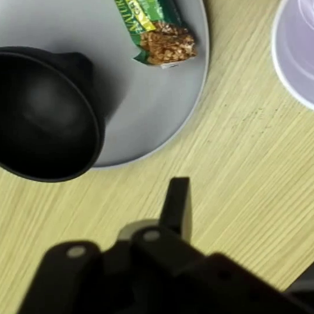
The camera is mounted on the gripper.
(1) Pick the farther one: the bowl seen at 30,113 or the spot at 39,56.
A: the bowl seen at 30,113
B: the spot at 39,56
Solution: A
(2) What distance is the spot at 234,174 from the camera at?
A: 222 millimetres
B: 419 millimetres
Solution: B
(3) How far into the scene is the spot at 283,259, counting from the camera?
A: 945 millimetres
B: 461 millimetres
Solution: B
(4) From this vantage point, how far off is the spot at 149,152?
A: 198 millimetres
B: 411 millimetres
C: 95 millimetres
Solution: B
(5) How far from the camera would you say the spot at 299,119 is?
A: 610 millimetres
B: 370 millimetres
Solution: B
